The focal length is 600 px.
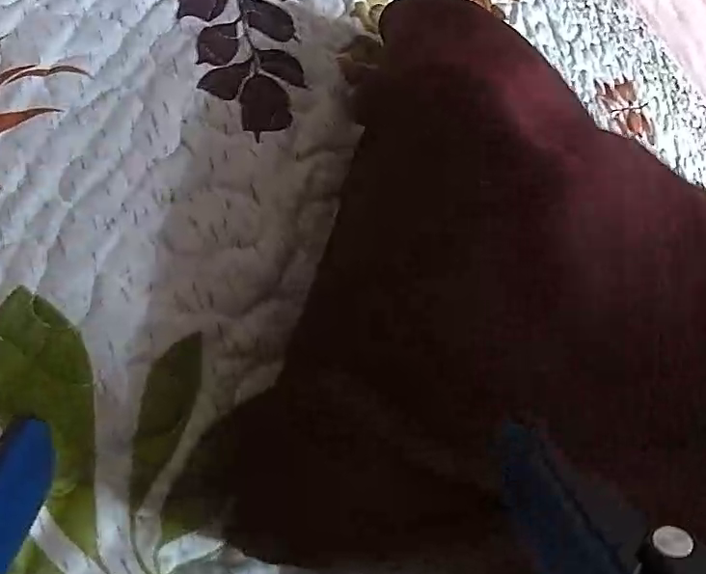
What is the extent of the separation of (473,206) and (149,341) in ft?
0.313

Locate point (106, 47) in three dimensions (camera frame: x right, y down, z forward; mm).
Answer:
(-83, -83, 179)

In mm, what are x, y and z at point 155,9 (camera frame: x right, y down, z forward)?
(-71, -104, 195)

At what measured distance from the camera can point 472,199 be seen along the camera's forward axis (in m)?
0.156

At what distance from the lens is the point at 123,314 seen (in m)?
0.155

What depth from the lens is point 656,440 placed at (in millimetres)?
146

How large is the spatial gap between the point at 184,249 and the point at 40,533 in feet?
0.302

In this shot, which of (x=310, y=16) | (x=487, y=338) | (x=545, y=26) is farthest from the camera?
(x=545, y=26)

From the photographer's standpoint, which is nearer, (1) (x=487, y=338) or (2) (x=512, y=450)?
(2) (x=512, y=450)

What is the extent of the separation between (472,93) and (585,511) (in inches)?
4.98

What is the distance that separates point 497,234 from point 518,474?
67mm

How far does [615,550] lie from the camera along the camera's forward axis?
0.076 m

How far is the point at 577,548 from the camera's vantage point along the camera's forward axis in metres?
0.083

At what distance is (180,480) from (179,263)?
0.208 ft

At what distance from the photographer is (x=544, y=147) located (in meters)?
0.163

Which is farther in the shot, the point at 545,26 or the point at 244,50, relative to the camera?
the point at 545,26

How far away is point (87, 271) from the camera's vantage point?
6.02 inches

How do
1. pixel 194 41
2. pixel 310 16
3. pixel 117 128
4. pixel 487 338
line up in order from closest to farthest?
1. pixel 487 338
2. pixel 117 128
3. pixel 194 41
4. pixel 310 16

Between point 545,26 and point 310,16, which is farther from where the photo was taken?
point 545,26

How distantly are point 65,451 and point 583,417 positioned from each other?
0.131 metres

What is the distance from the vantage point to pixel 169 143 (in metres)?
0.181

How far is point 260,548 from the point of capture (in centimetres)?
14.8

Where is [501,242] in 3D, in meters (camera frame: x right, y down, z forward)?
(0.039, -0.011, 0.151)
